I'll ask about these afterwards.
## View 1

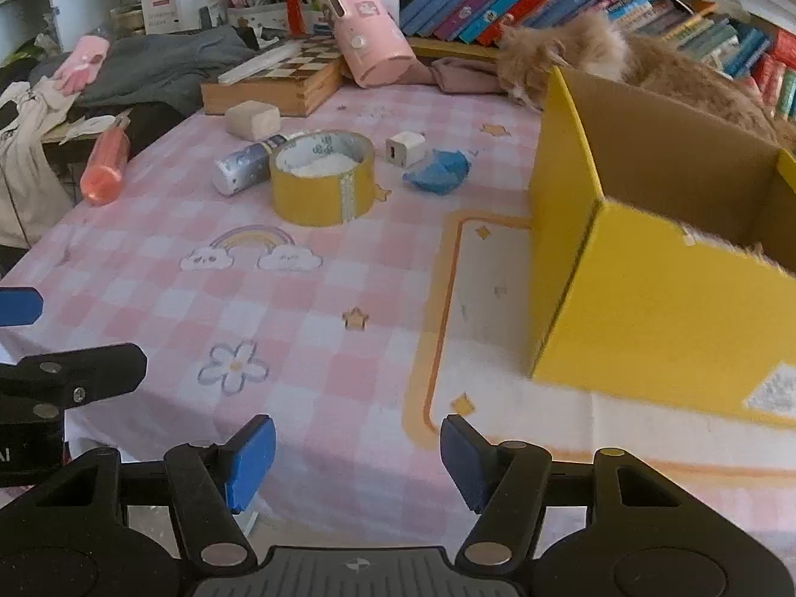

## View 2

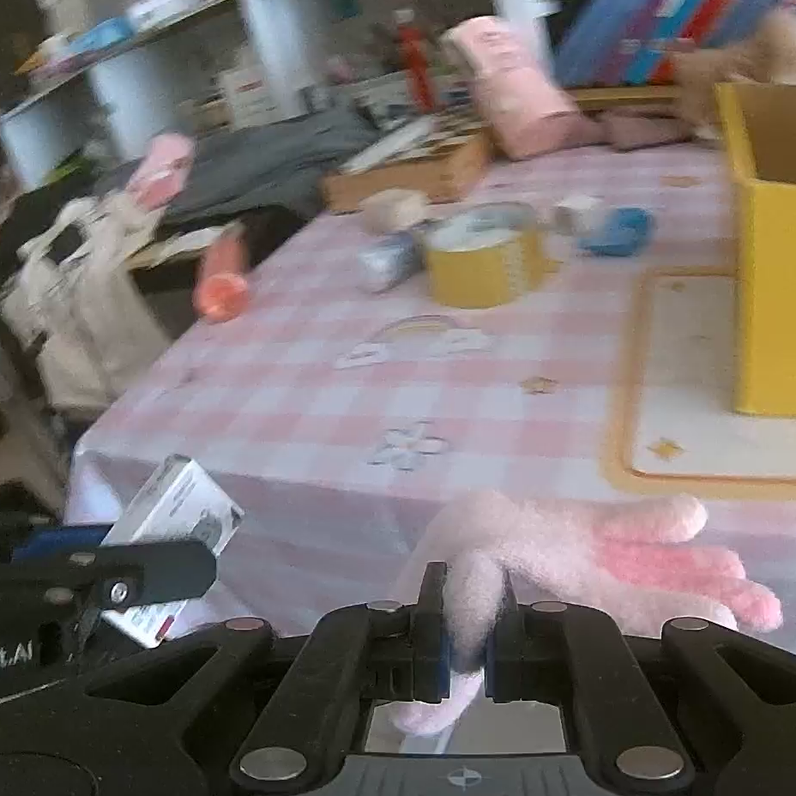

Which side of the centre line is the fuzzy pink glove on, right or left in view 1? left
